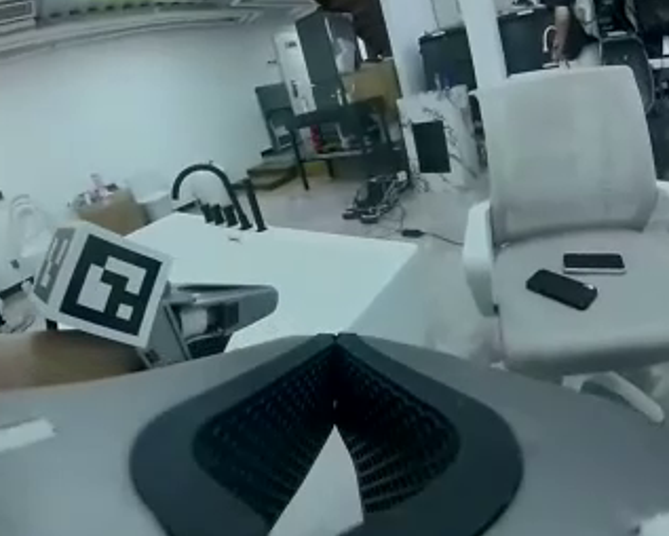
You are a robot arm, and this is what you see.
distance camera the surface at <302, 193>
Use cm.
Looks like 341.4cm.

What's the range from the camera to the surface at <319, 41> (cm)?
Depth: 294.0cm.

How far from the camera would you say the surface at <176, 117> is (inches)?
Around 139.9in.

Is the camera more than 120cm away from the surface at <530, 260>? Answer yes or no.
no

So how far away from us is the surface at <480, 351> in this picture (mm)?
I'd estimate 1120mm.

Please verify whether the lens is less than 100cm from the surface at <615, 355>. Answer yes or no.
yes

